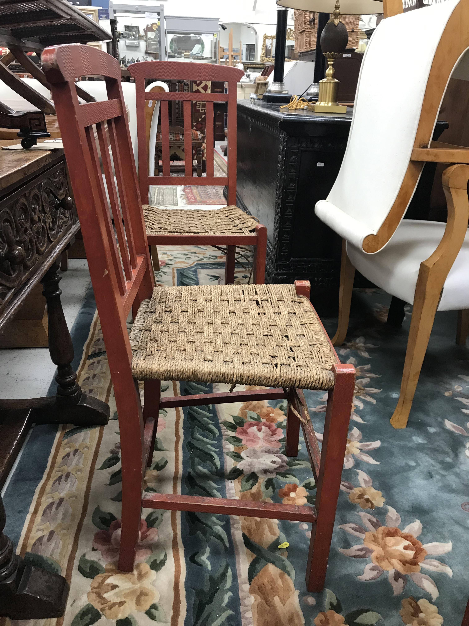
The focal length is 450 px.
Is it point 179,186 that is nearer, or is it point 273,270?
point 273,270

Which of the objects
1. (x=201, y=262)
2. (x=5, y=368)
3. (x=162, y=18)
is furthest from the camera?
(x=162, y=18)

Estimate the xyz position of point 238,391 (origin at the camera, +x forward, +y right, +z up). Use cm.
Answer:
(125, 1, -22)

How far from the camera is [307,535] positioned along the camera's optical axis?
1.01 metres

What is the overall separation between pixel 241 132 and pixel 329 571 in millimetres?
2449

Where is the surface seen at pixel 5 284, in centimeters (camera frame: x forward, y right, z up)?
(70, -36, 4)

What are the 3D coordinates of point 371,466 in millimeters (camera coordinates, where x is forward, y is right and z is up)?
(1224, 374, -419)

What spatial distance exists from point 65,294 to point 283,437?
1344 millimetres

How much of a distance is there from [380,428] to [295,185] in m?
0.95

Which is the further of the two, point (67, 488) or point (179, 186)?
point (179, 186)

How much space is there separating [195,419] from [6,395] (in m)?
0.63

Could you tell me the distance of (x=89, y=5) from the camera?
6105 mm

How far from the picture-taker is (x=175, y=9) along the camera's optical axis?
28.2ft

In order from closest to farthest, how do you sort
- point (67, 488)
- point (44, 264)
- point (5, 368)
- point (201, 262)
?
point (44, 264) → point (67, 488) → point (5, 368) → point (201, 262)

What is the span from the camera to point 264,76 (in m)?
4.09

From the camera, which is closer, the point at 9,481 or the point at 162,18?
the point at 9,481

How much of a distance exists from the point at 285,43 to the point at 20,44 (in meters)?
1.39

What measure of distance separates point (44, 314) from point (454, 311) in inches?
72.2

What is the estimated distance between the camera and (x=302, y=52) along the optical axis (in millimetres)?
3381

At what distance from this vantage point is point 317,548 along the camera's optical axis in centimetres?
85

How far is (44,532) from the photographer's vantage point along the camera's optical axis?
100cm

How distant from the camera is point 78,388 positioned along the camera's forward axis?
131 centimetres

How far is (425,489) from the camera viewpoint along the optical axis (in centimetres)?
115
